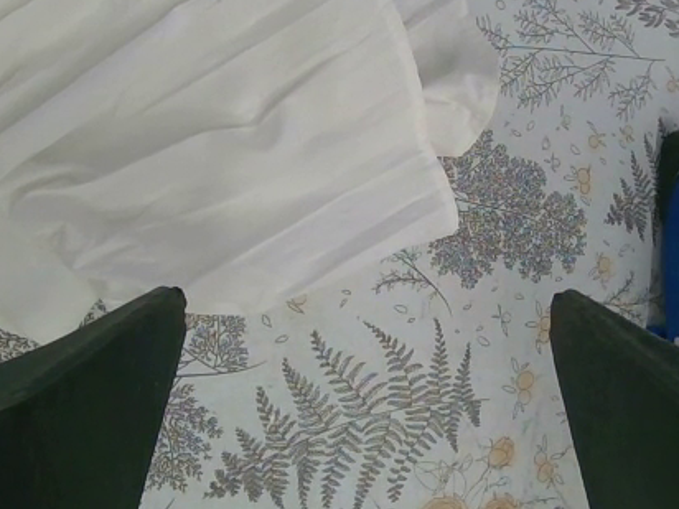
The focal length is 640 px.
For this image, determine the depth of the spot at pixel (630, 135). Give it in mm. 410
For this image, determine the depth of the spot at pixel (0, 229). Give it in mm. 236
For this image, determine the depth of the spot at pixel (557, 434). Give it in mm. 395
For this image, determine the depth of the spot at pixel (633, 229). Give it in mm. 416
